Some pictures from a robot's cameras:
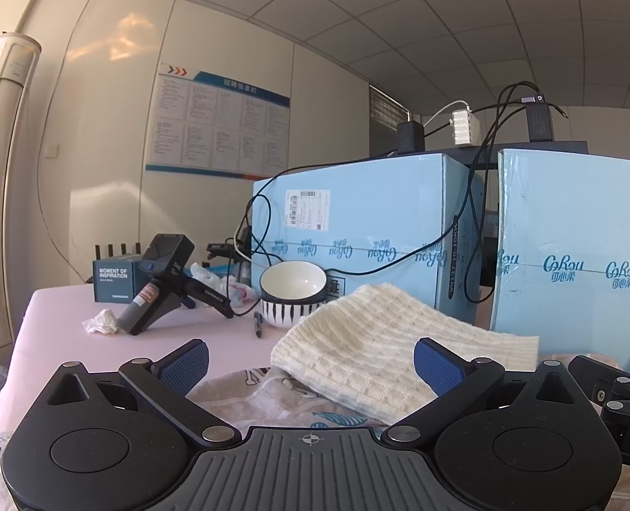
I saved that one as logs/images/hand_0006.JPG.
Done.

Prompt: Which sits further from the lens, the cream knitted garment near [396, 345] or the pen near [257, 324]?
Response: the pen

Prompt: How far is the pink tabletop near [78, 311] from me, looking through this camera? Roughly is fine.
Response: 0.48 m

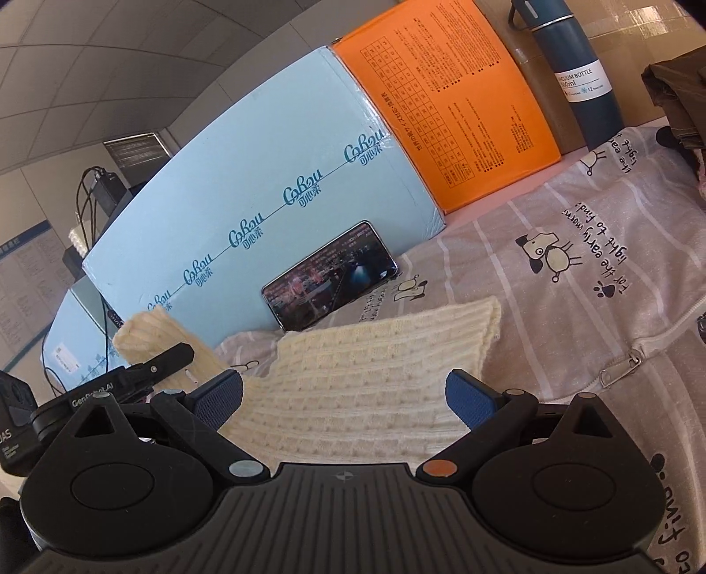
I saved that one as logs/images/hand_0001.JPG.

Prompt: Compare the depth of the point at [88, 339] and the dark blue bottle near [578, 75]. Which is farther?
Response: the point at [88, 339]

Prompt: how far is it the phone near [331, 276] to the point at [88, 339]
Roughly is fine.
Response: 0.49 m

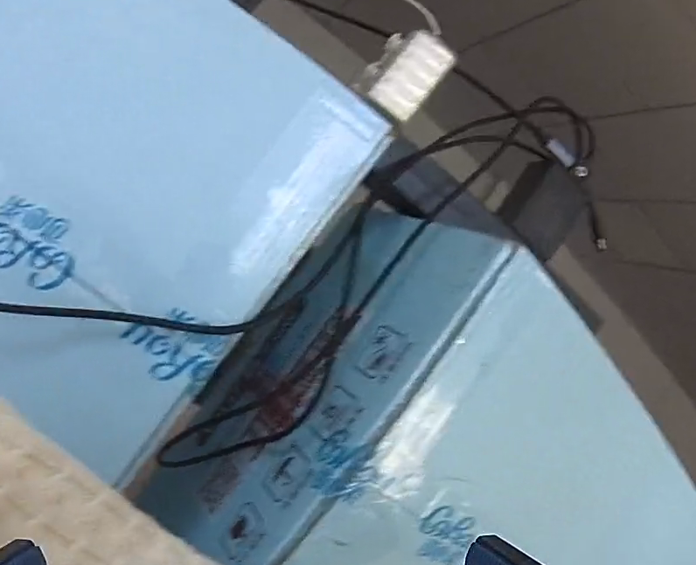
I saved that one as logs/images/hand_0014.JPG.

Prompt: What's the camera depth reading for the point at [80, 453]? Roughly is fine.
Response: 0.26 m

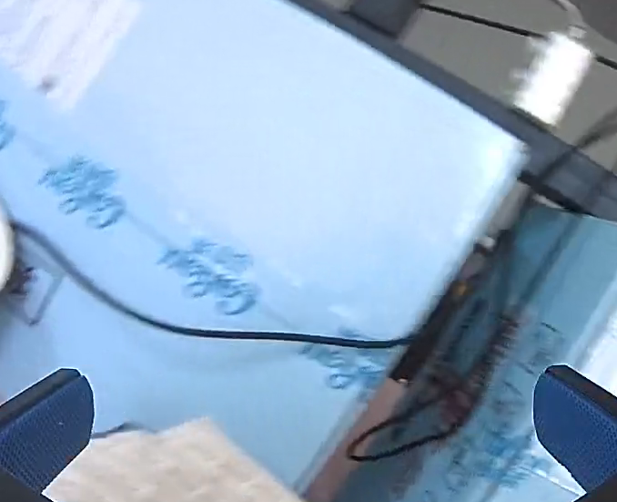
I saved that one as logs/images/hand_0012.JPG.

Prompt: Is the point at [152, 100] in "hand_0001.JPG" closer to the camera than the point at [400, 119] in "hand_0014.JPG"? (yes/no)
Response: no

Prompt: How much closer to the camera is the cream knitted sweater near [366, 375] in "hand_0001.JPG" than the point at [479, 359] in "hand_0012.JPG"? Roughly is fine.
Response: 0.17 m

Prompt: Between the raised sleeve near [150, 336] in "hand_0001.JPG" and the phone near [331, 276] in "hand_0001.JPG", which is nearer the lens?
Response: the raised sleeve

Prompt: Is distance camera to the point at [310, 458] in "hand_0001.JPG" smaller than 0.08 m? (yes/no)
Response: no

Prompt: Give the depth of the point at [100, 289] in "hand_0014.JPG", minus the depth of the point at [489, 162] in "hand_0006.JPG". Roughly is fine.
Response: -0.13 m

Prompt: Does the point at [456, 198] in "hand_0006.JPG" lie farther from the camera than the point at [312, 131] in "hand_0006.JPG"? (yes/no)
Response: no

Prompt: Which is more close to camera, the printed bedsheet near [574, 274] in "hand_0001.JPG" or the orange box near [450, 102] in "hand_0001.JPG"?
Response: the printed bedsheet

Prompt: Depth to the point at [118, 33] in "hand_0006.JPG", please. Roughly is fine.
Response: 1.40 m

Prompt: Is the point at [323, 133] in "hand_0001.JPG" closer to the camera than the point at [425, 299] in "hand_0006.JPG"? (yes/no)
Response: yes

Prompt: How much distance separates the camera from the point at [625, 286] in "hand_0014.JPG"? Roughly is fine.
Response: 4.31 m

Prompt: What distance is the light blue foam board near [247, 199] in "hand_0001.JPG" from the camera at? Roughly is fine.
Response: 0.37 m

